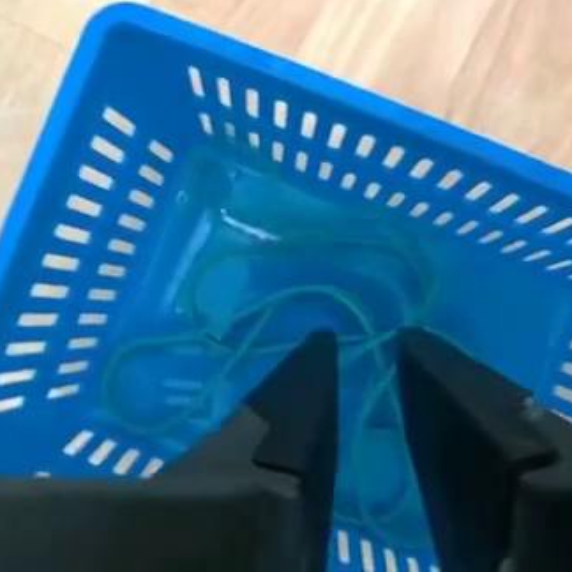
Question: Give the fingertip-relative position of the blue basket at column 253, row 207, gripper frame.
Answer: left 2.7 centimetres, up 1.2 centimetres and forward 6.7 centimetres

